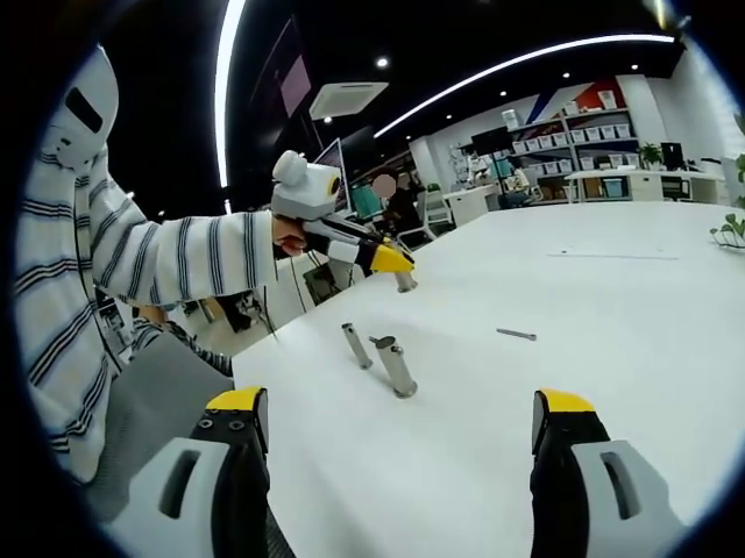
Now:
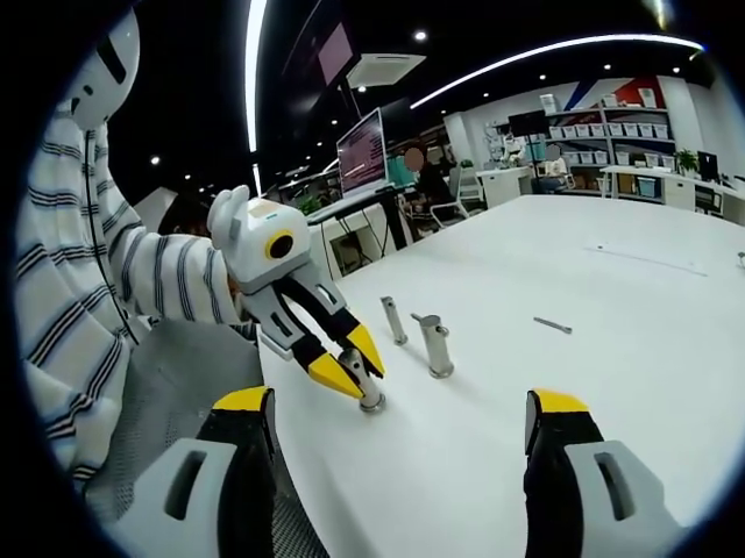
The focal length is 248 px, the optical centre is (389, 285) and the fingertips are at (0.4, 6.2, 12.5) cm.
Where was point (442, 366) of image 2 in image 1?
[405, 386]
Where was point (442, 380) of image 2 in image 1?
[407, 400]
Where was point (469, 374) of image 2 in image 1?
[433, 392]
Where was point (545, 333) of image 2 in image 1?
[509, 342]
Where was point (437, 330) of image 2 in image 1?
[392, 350]
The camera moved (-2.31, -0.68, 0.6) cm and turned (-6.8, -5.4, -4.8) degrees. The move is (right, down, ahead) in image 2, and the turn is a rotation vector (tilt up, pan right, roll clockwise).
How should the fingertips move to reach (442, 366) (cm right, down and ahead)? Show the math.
Match in image 1: (405, 386)
Lens distortion: too large to triangulate
Depth: about 23.0 cm
Right of the camera: about 5.3 cm
Down from the camera: about 8.0 cm
From the fingertips = (right, down, depth) - fingertips = (5.3, 8.0, 23.0) - (0.4, 6.2, 12.5) = (4.9, 1.8, 10.5) cm
Between the fingers? no
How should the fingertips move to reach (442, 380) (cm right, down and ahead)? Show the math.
Match in image 1: (407, 400)
Lens distortion: too large to triangulate
Depth: about 22.9 cm
Right of the camera: about 5.3 cm
Down from the camera: about 9.5 cm
From the fingertips = (right, down, depth) - fingertips = (5.3, 9.5, 22.9) - (0.4, 6.2, 12.5) = (4.9, 3.3, 10.4) cm
Between the fingers? no
